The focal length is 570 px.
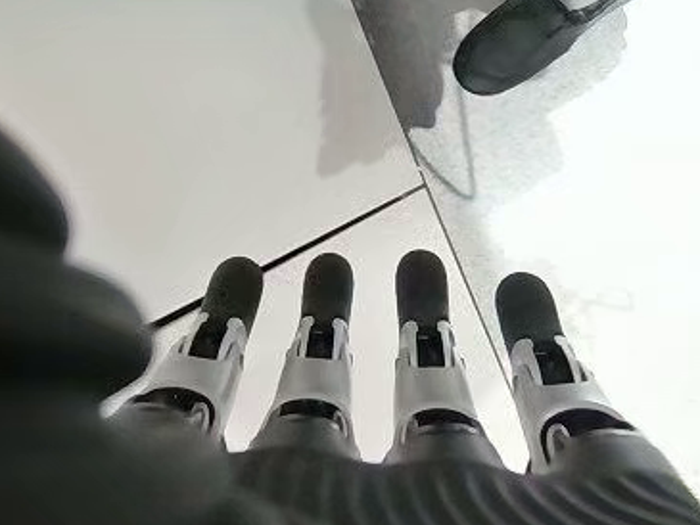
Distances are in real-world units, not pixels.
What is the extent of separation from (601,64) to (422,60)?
0.17m

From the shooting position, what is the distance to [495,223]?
1.979 ft

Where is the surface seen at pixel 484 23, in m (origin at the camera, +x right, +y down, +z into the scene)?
(0.118, -0.211, 0.515)

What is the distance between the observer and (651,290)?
1.813 feet

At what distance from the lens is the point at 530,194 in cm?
58.1

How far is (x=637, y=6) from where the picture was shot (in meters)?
0.50

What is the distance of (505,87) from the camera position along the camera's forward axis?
0.53 metres

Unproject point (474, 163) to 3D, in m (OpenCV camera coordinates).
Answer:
(0.129, -0.102, 0.597)

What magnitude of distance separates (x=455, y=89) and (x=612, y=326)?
11.31 inches

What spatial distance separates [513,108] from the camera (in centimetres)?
56.7

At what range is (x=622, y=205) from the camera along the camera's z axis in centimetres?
54.7

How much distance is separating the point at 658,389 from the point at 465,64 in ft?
1.22

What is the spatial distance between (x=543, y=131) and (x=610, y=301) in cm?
18.2

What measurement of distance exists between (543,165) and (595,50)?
10.8 centimetres

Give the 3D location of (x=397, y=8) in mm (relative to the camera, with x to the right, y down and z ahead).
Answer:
(47, -251, 575)

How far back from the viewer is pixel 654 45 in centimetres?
50.3

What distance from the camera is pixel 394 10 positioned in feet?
1.89
